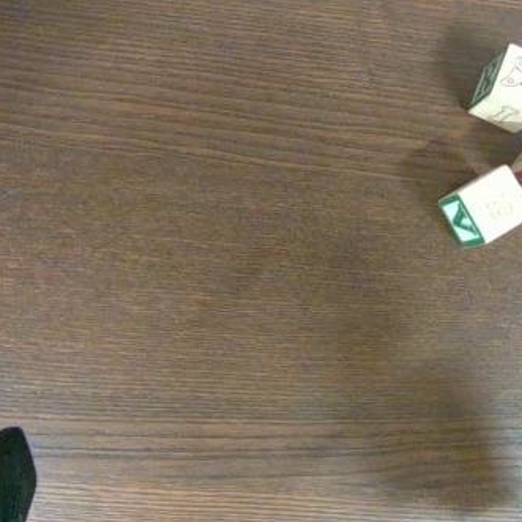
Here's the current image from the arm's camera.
Query: What is the lateral distance, with direction, from the gripper tips to the pale cube near x=513, y=95, in mm?
Result: Close to 114 mm to the right.
Query: What lateral correction lines the TCP up with the green-faced cube near x=488, y=207, in mm?
Result: Roughly 100 mm to the right.
Query: What is the forward (approach-axis) distance from the jaw tips to the pale cube near x=513, y=95, in mm?
Result: Roughly 202 mm.
